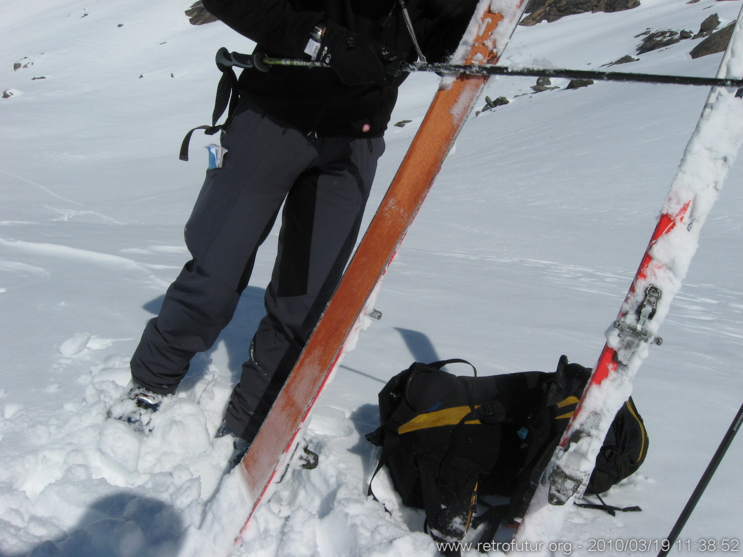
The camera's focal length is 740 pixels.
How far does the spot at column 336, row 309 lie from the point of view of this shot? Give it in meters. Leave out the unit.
1.50
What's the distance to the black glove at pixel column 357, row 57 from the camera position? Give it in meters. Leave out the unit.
1.42
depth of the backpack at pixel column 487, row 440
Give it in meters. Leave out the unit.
1.58
